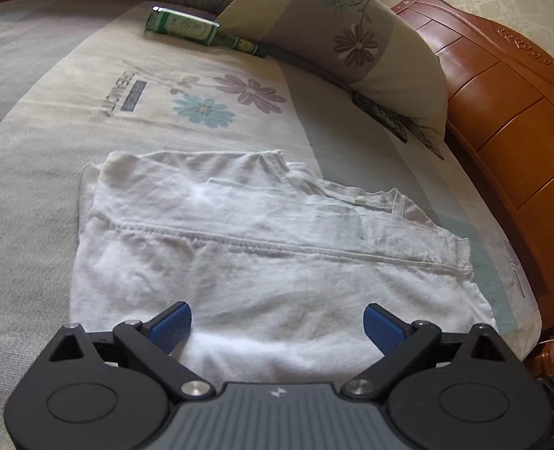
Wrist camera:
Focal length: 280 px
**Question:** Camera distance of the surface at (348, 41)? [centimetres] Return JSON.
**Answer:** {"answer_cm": 49}

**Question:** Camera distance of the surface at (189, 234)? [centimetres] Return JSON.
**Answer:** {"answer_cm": 17}

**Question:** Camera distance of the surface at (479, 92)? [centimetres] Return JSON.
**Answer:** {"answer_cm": 78}

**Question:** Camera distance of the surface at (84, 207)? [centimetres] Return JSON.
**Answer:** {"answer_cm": 16}

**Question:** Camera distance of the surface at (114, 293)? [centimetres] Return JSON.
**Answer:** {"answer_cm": 12}

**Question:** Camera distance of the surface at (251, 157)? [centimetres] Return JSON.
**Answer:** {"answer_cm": 26}

